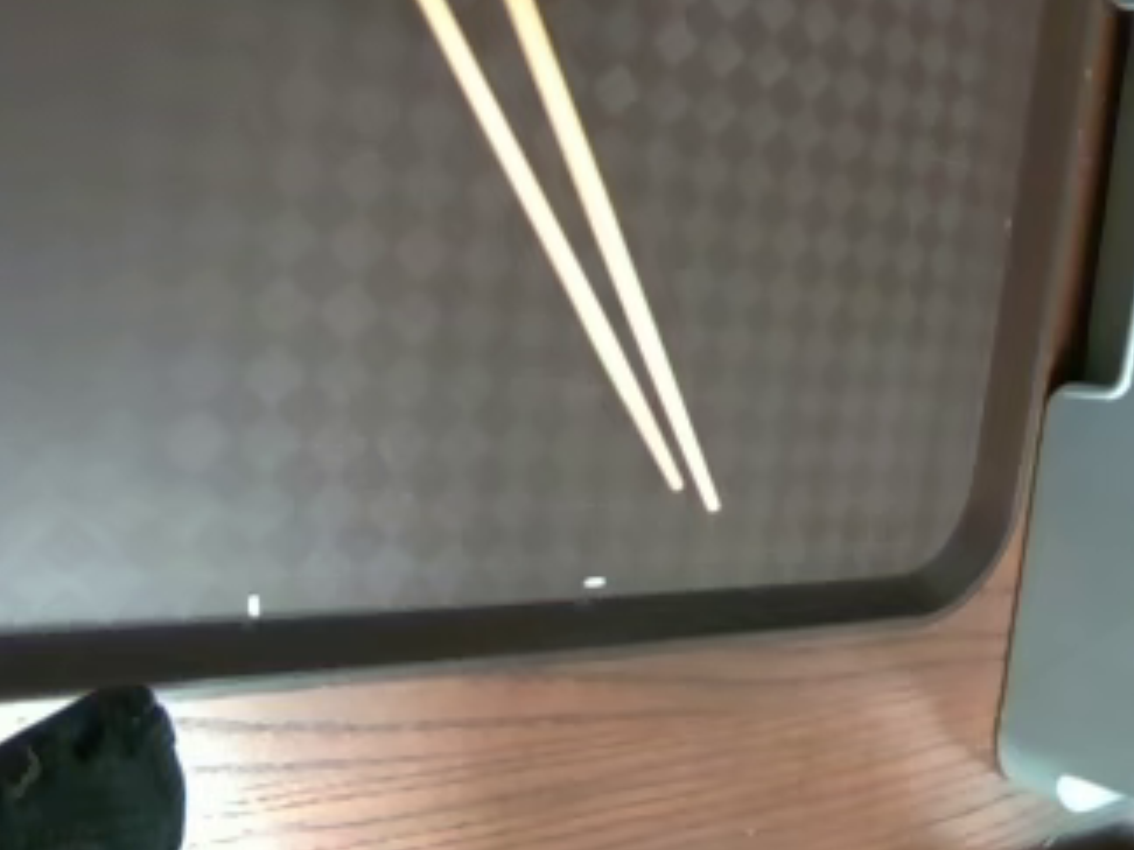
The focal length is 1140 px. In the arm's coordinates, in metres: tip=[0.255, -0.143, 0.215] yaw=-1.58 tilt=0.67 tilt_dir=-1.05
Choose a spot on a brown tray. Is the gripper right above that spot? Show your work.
Brown tray: pixel (82, 355)
Spot straight below the gripper: (177, 373)
Error right in the image ≈ -0.020 m
Error up in the image ≈ 0.006 m
Image right, in the arm's axes = (cos(yaw), sin(yaw)) = (cos(-1.58), sin(-1.58)) = (-0.009, -1.000)
Image up, in the arm's axes = (-sin(yaw), cos(yaw)) = (1.000, -0.009)
Move = error right × image right + error up × image up = -0.020 × (-0.009, -1.000) + 0.006 × (1.000, -0.009) = (0.006, 0.020) m
New position = tip + move = (0.255, -0.143) + (0.006, 0.020) = (0.261, -0.123) m
Distance to move = √(0.006² + 0.020²) = 0.021 m
Lined up (within 0.02 m)? 0.021 ≥ 0.02, so no
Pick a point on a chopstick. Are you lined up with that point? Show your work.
Chopstick: pixel (635, 320)
Spot straight below the gripper: (177, 373)
Error right in the image ≈ 0.129 m
Error up in the image ≈ 0.006 m
Image right, in the arm's axes = (cos(yaw), sin(yaw)) = (cos(-1.58), sin(-1.58)) = (-0.009, -1.000)
Image up, in the arm's axes = (-sin(yaw), cos(yaw)) = (1.000, -0.009)
Move = error right × image right + error up × image up = 0.129 × (-0.009, -1.000) + 0.006 × (1.000, -0.009) = (0.005, -0.129) m
New position = tip + move = (0.255, -0.143) + (0.005, -0.129) = (0.260, -0.272) m
Distance to move = √(0.005² + (-0.129)²) = 0.129 m
Lined up (within 0.02 m)? 0.129 ≥ 0.02, so no
